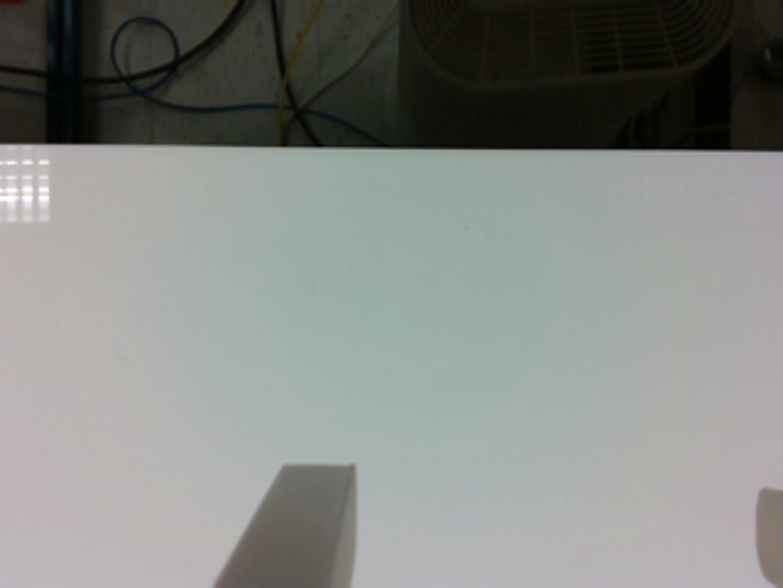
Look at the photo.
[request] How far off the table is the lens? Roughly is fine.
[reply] Approx. 38 cm
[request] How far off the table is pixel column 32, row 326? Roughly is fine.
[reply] Approx. 0 cm
